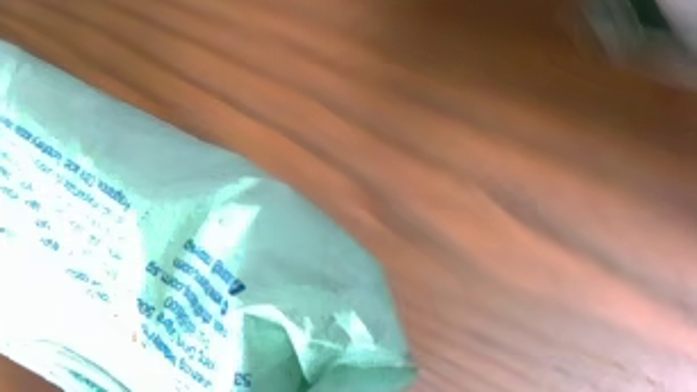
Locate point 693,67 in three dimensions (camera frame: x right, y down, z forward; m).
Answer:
(0.066, -0.025, 0.153)

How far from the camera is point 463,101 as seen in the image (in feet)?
0.620

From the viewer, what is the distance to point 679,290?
0.519 feet

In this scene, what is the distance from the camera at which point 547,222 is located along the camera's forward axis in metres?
0.176

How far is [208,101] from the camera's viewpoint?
0.261 meters

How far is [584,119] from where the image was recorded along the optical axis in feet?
0.553

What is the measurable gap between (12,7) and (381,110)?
26.6 centimetres

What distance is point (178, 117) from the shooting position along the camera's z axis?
27.4 cm

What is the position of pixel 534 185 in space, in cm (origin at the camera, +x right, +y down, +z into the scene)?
(4.2, -0.2, 17.8)

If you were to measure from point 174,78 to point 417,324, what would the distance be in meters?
0.136

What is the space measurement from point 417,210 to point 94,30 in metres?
0.190

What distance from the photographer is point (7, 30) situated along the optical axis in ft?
1.257

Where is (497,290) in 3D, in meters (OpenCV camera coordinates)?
(0.035, 0.023, 0.186)

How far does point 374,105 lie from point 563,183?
58mm

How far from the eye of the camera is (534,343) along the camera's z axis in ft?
0.593

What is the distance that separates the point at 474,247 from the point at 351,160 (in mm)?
46

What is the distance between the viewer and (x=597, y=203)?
16.8 cm
